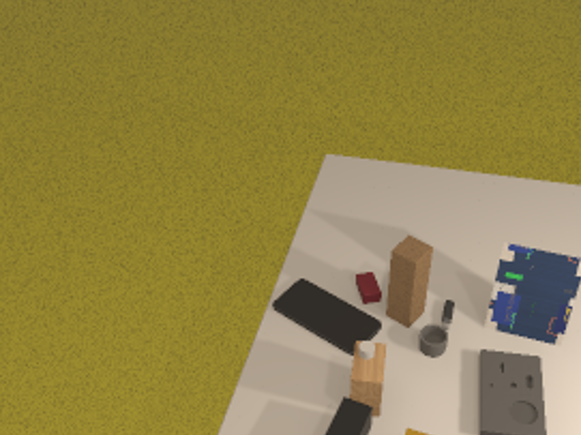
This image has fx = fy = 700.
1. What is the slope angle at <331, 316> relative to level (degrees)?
0 degrees
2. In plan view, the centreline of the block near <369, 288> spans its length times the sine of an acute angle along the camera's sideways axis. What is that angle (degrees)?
9 degrees
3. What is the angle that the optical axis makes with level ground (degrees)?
40 degrees
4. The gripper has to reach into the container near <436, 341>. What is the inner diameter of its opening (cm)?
3.4 cm
